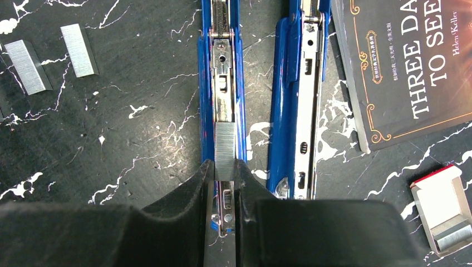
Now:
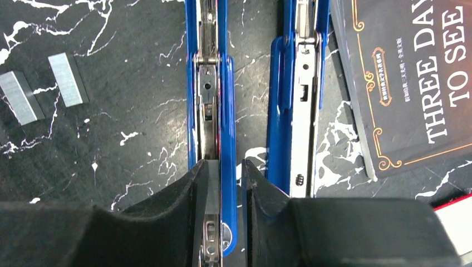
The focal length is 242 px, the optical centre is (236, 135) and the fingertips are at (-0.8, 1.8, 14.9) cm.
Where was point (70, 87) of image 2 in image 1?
[82, 58]
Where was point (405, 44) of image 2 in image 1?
[394, 28]
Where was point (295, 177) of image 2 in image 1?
[299, 145]
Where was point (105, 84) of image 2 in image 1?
[116, 57]
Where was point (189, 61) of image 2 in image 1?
[205, 35]
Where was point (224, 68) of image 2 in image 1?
[237, 42]
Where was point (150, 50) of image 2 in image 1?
[162, 26]
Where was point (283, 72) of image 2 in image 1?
[289, 48]
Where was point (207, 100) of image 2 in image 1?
[222, 72]
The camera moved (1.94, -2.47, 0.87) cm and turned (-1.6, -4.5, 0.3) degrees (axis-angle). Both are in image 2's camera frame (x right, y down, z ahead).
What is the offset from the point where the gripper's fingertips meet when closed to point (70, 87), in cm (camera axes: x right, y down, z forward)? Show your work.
Match in image 1: (82, 58)
Lens distortion: small
With the camera's turn undone = (82, 58) rotated by (1.6, 4.5, -0.3) degrees = (106, 55)
Parallax in x = 106 - 70 = 36 px
Pixels from centre = 106 - 236 = -130 px
Depth = (focal length * move right - pixels from centre * move ahead) / parallax = (242 * 1.94 - (-130) * 0.87) / 36 = (469.48 - (-113.1)) / 36 = 582.58 / 36 = 16.2 cm
Right of the camera = (x - centre x) * depth / focal length = (70 - 236) * 16.2 / 242 = -11.1 cm
Down from the camera = (y - centre y) * depth / focal length = (87 - 135) * 16.2 / 242 = -3.2 cm
Offset = (right, down, depth) - fingertips = (-11.1, -3.2, 16.2) - (-0.8, 1.8, 14.9) = (-10.3, -5.0, 1.3) cm
Would closing now pinch that exact spot? no
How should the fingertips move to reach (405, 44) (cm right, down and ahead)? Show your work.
Match in image 1: (394, 28)
Lens distortion: small
With the camera's turn undone = (394, 28) rotated by (1.6, 4.5, -0.3) degrees = (424, 12)
Parallax in y = 12 - 44 = -32 px
Pixels from centre = 12 - 135 = -123 px
Depth = (focal length * move down - pixels from centre * move ahead) / parallax = (242 * (-2.47) - (-123) * 0.87) / (-32) = (-597.74 - (-107.01)) / (-32) = -490.73 / (-32) = 15.3 cm
Right of the camera ≈ 10.8 cm
Down from the camera ≈ -5.9 cm
Offset = (right, down, depth) - fingertips = (10.8, -5.9, 15.3) - (-0.8, 1.8, 14.9) = (11.6, -7.7, 0.4) cm
Would closing now pinch that exact spot? no
